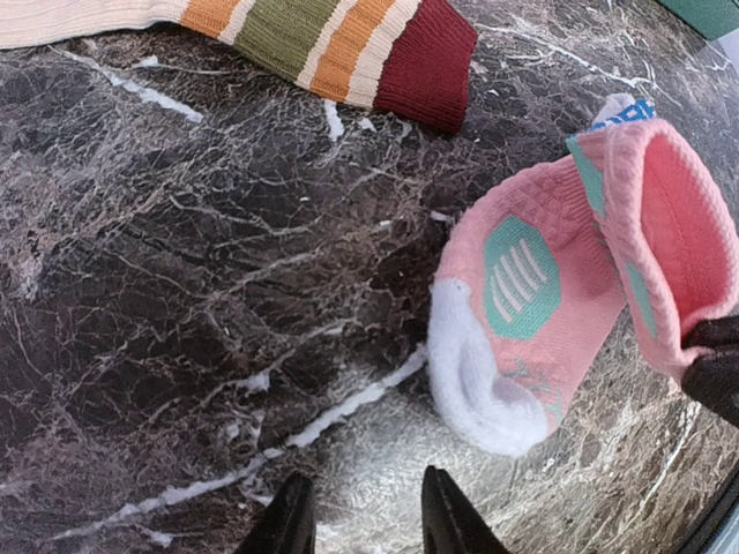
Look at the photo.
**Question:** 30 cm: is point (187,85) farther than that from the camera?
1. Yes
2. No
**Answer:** 2

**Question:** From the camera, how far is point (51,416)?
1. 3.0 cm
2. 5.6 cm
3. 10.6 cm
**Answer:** 3

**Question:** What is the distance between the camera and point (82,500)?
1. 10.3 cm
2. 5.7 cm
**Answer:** 1

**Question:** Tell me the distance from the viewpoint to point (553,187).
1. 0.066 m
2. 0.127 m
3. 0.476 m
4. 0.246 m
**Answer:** 2

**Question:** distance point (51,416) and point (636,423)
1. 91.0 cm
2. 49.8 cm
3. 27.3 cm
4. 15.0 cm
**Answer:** 3

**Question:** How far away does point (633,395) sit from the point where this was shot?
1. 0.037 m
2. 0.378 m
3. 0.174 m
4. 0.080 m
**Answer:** 3

